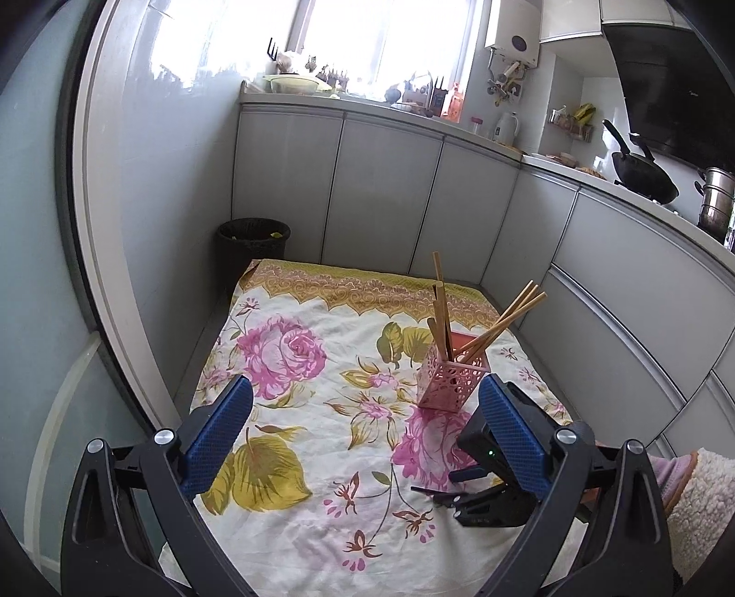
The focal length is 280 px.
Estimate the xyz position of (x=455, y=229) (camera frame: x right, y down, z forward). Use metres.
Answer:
(0.395, -0.321, 1.210)

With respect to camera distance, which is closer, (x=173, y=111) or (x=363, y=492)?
(x=363, y=492)

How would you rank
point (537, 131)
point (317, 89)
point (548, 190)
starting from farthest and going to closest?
1. point (537, 131)
2. point (317, 89)
3. point (548, 190)

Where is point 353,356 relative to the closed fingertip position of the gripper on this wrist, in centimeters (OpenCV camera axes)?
(-2.2, 5.6, 33.1)

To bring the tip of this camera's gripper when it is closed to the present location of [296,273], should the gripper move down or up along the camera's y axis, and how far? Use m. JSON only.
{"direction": "up", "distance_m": 0.098}

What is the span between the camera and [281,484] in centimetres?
25.4

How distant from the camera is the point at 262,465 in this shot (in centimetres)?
26.7

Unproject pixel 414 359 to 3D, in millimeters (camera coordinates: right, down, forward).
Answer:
(82, 103, 486)

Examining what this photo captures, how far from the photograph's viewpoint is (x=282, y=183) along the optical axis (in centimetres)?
99.7

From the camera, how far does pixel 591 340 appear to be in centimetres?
69.8

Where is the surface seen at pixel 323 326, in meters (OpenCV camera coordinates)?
(-0.080, 0.046, 0.506)

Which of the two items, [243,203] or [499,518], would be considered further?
[243,203]

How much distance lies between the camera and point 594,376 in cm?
66.6

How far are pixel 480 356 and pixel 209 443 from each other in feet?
1.221

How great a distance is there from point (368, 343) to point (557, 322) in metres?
0.781

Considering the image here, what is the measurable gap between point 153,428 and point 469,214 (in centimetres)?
130.2

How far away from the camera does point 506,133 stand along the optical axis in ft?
4.391

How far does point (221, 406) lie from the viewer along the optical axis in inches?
3.50

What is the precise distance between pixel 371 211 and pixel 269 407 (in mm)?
934

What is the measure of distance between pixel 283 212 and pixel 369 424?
0.936 m

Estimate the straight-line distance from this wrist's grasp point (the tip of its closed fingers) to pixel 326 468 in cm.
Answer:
23.0

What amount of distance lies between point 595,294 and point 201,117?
4.201 ft

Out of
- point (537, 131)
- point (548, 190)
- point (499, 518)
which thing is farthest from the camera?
point (537, 131)

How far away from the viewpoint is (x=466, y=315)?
25.19 inches

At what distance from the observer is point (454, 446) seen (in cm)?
34.3

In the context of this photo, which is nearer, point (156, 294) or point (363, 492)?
point (363, 492)

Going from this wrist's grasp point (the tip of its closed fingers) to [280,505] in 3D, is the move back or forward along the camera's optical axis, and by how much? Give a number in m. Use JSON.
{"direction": "forward", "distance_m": 0.101}
